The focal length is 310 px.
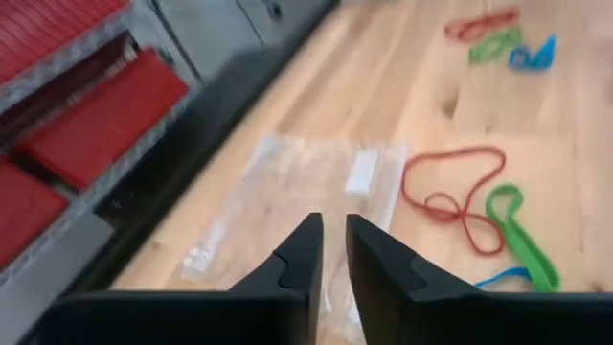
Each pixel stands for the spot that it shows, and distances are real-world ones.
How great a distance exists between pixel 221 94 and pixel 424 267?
2.450 feet

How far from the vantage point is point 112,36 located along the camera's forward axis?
0.97 m

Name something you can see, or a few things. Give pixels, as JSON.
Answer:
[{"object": "clear plastic bag", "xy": [288, 206]}]

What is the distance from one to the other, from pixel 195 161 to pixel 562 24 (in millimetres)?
390

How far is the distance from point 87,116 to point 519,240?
119.9 cm

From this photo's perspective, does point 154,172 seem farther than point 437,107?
Yes

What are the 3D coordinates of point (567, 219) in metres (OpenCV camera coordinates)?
(0.154, 0.026, 0.183)

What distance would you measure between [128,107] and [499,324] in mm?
1258

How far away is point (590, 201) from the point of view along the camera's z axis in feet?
0.61

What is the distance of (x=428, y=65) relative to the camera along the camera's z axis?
32.3 cm

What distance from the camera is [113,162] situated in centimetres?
103.0

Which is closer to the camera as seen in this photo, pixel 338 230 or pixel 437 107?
pixel 338 230

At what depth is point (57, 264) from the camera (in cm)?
125.8

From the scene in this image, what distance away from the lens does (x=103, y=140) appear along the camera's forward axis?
1020 millimetres

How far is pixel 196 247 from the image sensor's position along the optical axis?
257 millimetres

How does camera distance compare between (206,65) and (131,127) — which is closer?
(131,127)

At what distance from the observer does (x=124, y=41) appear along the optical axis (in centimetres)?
106.3

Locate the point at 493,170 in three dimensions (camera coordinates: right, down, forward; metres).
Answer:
(0.131, -0.004, 0.219)
